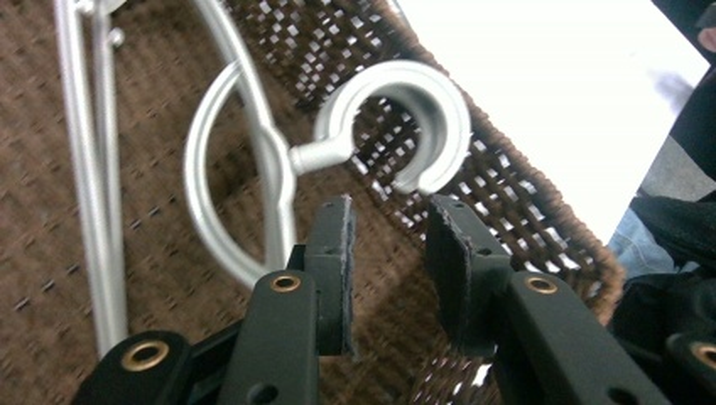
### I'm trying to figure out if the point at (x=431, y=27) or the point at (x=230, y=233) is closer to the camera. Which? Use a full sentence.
Of the point at (x=431, y=27) and the point at (x=230, y=233), the shallower in depth is the point at (x=230, y=233).

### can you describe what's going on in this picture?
a dark two-fingered gripper is reaching over a brown woven basket with silvery-grey hanger parts inside, including a curved hook. the basket is next to a bright white surface, and there's a bit of blue denim and dark fabric off to the right.

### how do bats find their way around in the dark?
many of them make high-pitched calls and listen for the echoes.

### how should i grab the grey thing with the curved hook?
grip it gently by the hook and lift slowly so the bars don't snag on the weave.

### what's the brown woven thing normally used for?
holding or storing stuff

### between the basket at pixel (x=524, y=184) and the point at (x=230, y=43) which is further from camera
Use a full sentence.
Seen from the camera, of the basket at pixel (x=524, y=184) and the point at (x=230, y=43) the further one is the point at (x=230, y=43).

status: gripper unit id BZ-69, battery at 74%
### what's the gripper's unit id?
it's BZ-69

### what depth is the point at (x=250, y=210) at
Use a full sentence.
Looking through the camera, the point at (x=250, y=210) is about 23.8 cm away.

